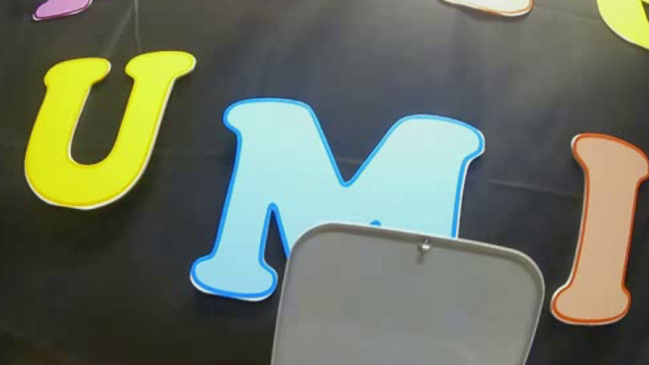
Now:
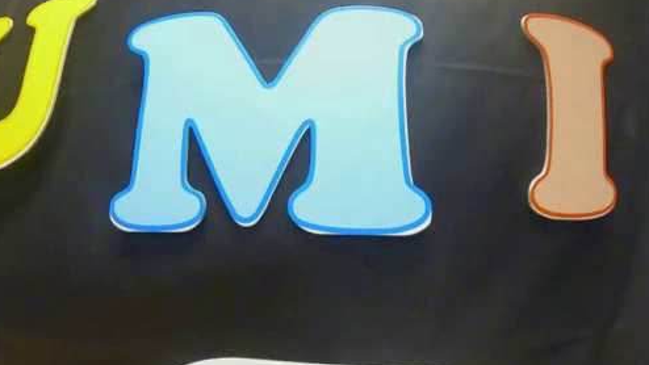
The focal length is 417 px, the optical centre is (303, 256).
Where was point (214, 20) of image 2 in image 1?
[304, 110]
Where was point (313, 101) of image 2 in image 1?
[381, 205]
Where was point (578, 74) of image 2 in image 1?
[615, 193]
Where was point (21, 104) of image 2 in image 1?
[115, 152]
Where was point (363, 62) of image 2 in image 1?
[428, 173]
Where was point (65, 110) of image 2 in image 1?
[156, 167]
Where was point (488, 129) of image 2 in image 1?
[526, 241]
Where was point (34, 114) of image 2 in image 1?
[128, 166]
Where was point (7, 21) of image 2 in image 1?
[105, 64]
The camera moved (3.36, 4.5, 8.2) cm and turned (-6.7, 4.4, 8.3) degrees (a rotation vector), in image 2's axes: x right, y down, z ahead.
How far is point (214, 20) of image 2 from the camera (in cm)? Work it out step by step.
Same point in image 1: (304, 110)
Lens distortion: too large to triangulate
Estimated depth ≈ 42.8 cm
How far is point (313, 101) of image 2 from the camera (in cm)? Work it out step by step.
Same point in image 1: (381, 205)
Lens distortion: too large to triangulate
Estimated depth ≈ 42.3 cm
